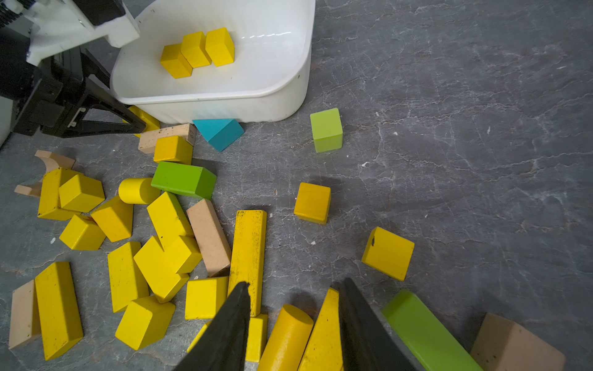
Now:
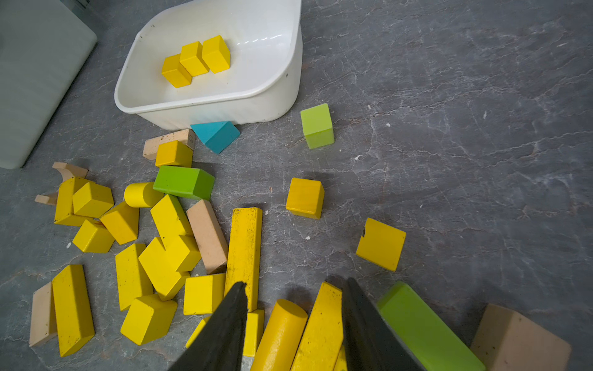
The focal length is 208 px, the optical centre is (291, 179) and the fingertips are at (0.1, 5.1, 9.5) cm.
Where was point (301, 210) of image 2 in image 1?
[309, 215]
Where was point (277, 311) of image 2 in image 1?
[283, 317]
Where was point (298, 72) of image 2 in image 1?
[307, 73]
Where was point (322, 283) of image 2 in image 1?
[328, 289]
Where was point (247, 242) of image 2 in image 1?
[252, 245]
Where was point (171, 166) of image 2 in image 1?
[171, 163]
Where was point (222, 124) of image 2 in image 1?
[227, 122]
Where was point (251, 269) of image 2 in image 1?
[255, 273]
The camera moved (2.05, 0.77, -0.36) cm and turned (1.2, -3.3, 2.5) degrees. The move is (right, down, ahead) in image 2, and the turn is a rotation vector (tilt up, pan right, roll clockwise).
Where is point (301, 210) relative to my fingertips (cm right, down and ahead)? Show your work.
Match in image 1: (309, 215)
Lens distortion: small
Without the rotation = (309, 215) rotated by (-1.2, 3.3, -2.5) degrees = (323, 219)
Shift in x = 323 - 301 = 22 px
Pixels from centre = 323 - 291 = 32 px
Depth = (focal length * move right - pixels from centre * move ahead) / shift = (208 * 2.05 - 32 * (-0.36)) / 22 = (426.4 - (-11.52)) / 22 = 437.92 / 22 = 19.9 cm
Right of the camera: about 0.9 cm
Down from the camera: about 2.7 cm
Offset = (right, down, depth) - fingertips = (0.9, 2.7, 19.9) - (0.1, 5.1, 9.5) = (0.8, -2.4, 10.4) cm
Between the fingers? no
